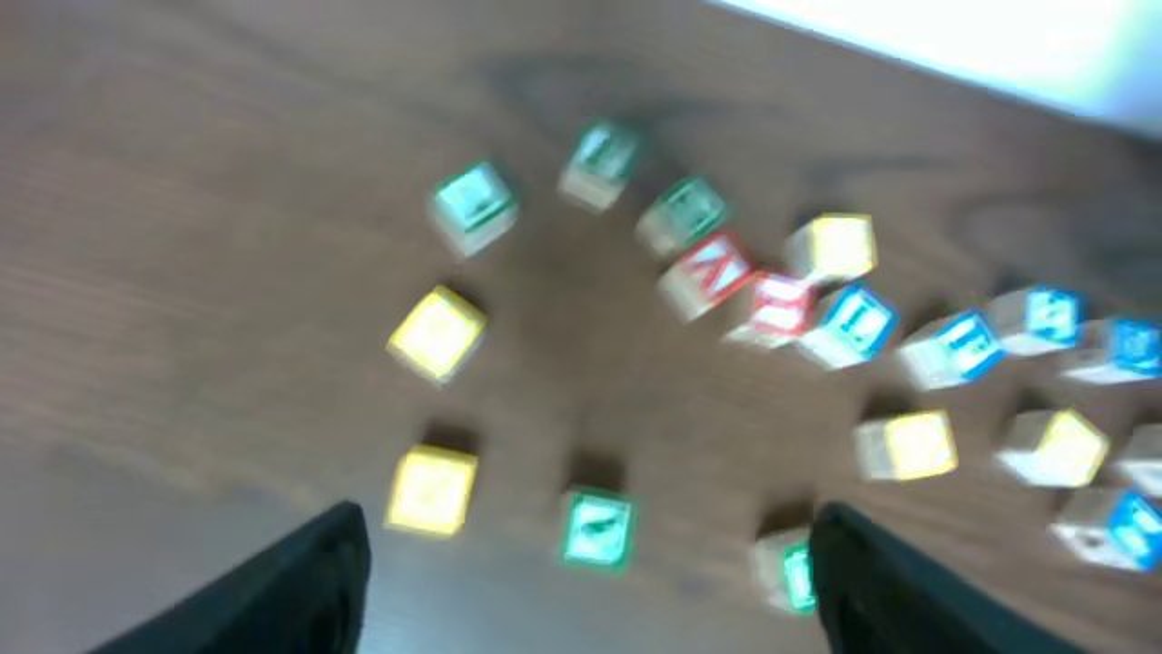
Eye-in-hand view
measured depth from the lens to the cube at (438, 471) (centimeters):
26
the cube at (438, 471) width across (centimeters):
3
